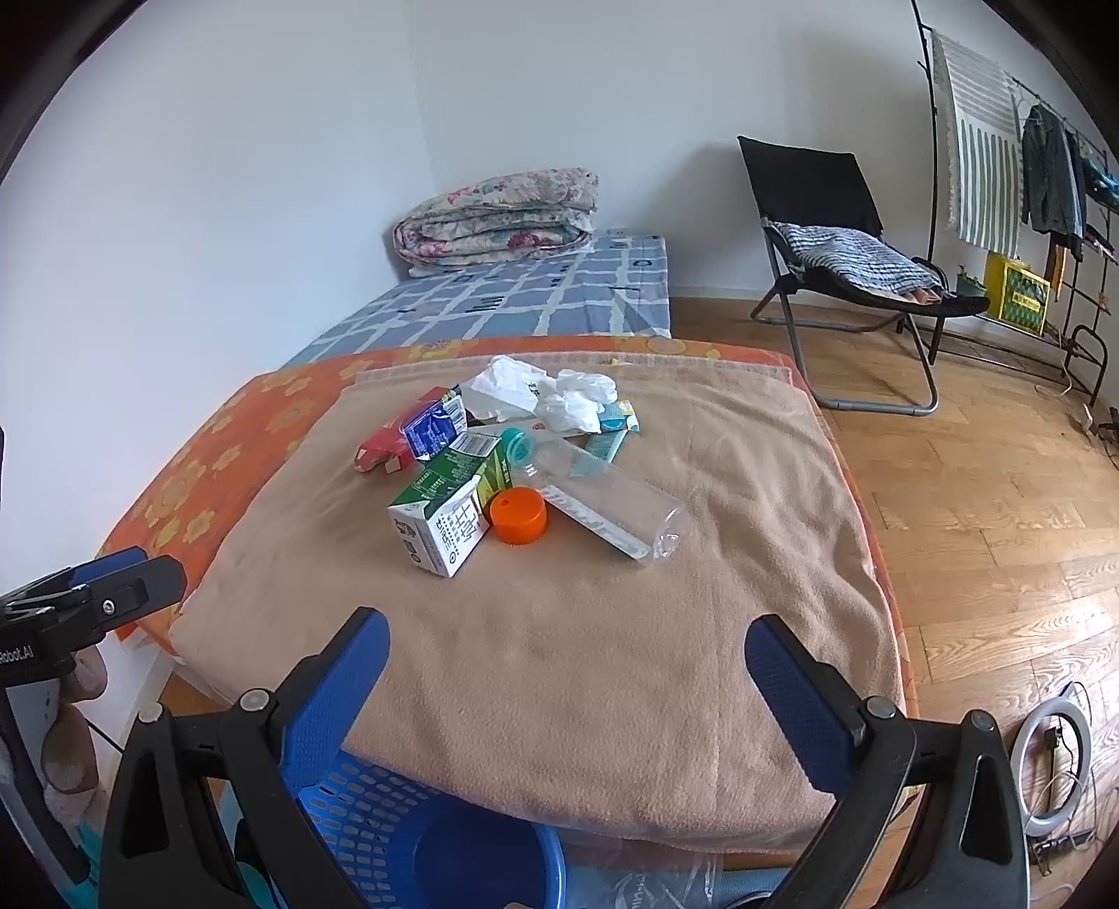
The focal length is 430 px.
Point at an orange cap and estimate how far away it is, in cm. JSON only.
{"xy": [518, 514], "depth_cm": 34.7}
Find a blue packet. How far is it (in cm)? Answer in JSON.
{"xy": [436, 427], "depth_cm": 34.9}
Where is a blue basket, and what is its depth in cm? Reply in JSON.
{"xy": [392, 826], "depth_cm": 35.7}
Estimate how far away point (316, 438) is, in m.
0.528
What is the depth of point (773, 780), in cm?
19.7
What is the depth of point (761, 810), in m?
0.187
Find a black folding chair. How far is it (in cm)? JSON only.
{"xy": [813, 187], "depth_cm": 111.9}
